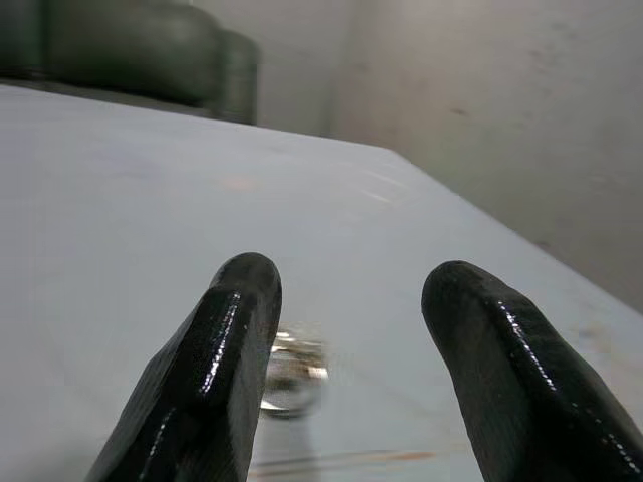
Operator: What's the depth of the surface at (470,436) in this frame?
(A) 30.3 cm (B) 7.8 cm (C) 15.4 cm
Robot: (B) 7.8 cm
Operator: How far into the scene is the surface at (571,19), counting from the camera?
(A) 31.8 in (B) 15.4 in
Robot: (A) 31.8 in
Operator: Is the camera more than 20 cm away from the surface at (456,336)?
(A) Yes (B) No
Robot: (B) No
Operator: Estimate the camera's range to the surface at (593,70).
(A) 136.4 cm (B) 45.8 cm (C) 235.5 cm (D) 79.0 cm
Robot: (D) 79.0 cm
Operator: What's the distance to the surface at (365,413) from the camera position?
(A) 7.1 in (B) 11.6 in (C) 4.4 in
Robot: (A) 7.1 in
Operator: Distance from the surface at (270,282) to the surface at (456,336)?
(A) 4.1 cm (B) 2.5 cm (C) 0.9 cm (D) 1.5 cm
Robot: (A) 4.1 cm
